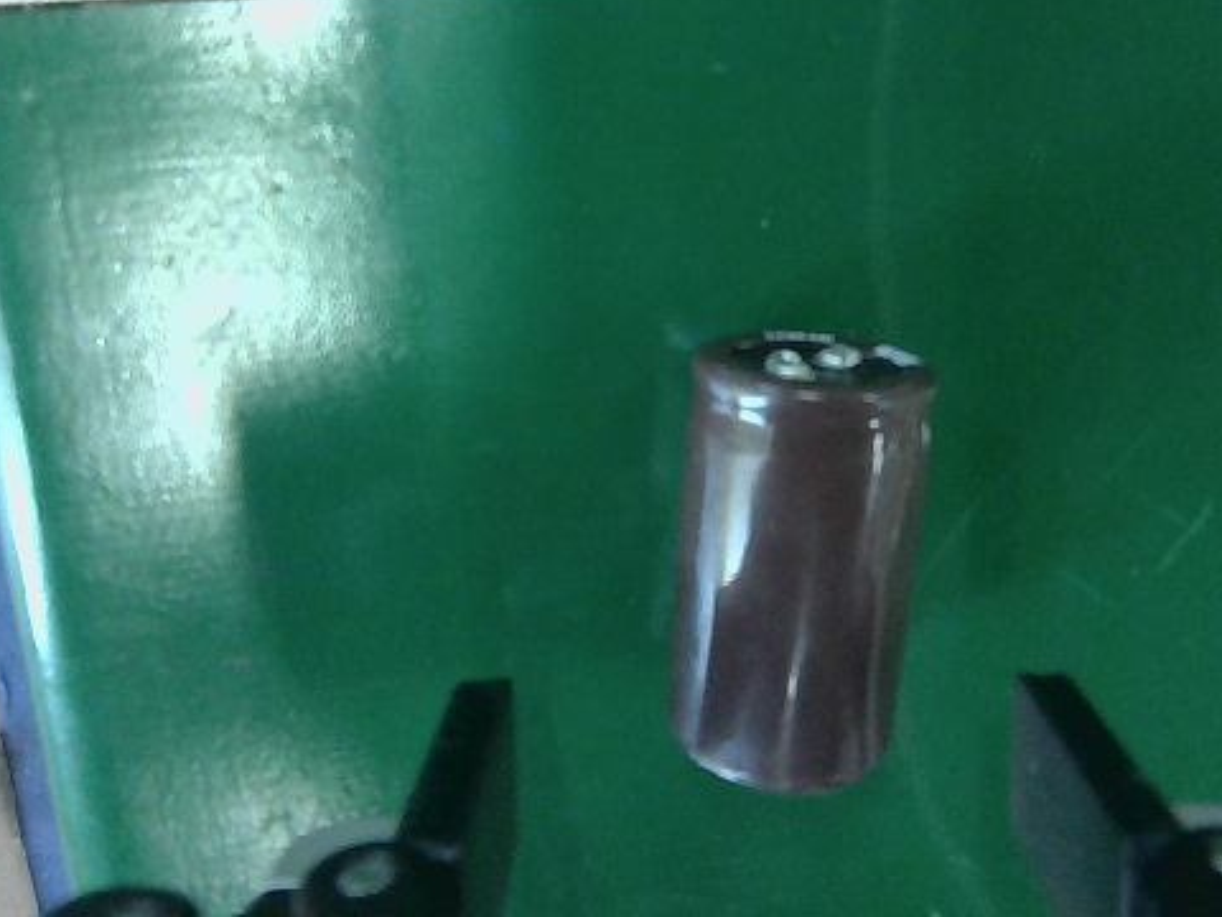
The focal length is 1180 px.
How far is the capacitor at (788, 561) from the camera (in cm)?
13.9
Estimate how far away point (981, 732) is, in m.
0.18
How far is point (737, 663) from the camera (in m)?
0.14
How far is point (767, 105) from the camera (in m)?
0.15
